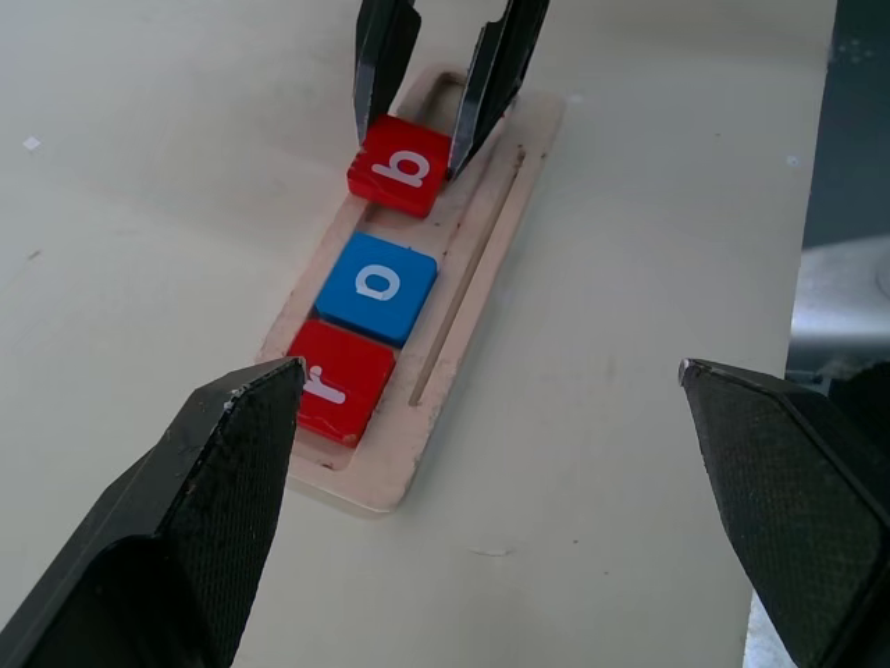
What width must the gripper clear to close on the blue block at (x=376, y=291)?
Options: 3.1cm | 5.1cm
3.1cm
